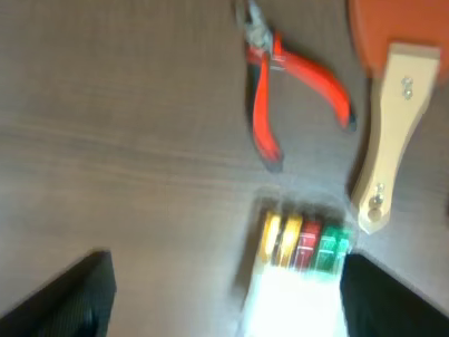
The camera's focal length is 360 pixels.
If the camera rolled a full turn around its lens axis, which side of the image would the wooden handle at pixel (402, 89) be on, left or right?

right

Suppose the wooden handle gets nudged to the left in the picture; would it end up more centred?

yes

